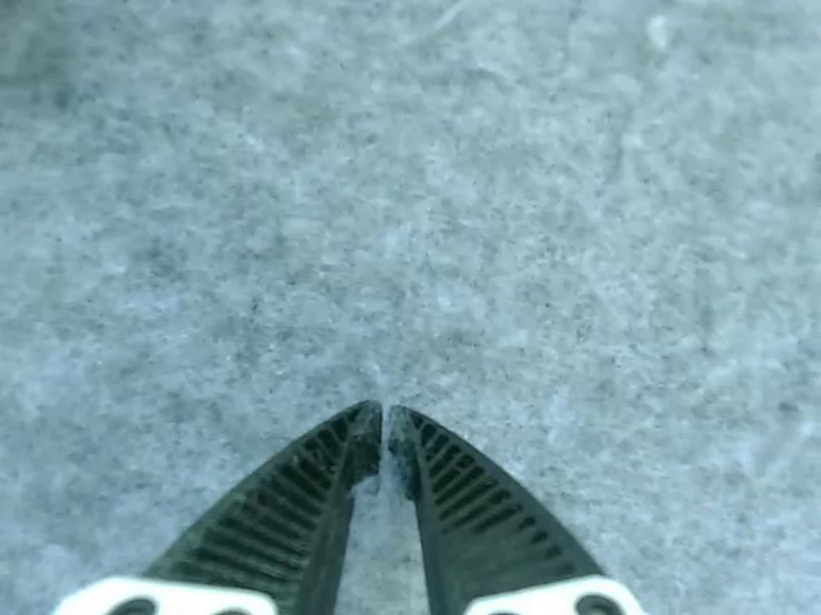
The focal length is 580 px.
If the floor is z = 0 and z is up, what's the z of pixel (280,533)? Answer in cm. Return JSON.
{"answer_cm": 4.5}
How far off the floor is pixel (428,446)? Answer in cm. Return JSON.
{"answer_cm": 2.2}
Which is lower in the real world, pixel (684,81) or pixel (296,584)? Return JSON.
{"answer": "pixel (684,81)"}
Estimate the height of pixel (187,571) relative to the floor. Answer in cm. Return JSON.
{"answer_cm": 5.4}
